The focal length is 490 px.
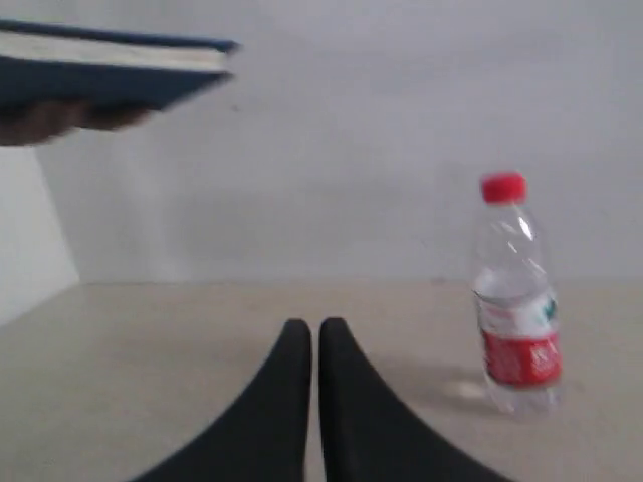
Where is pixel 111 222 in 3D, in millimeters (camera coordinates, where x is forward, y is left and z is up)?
(1011, 424, -3)

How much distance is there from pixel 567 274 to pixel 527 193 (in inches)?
4.76

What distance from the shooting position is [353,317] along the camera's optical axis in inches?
27.72

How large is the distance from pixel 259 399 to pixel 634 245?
650 millimetres

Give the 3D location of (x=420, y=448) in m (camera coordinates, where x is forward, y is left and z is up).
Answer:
(0.067, -0.013, -0.030)

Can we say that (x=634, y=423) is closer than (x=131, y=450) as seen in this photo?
Yes

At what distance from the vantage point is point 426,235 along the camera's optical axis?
0.72 meters

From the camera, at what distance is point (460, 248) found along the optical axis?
27.60 inches

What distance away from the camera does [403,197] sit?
71.1 cm

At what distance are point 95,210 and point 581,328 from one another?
889 mm

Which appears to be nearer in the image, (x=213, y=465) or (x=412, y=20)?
(x=213, y=465)

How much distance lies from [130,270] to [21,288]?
221mm

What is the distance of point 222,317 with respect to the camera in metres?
0.80

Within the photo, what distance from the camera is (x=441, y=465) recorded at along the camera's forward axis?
0.204 feet

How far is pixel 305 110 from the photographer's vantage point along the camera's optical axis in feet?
2.39

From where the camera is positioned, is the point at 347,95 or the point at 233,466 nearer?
the point at 233,466

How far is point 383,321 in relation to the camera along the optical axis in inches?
26.62
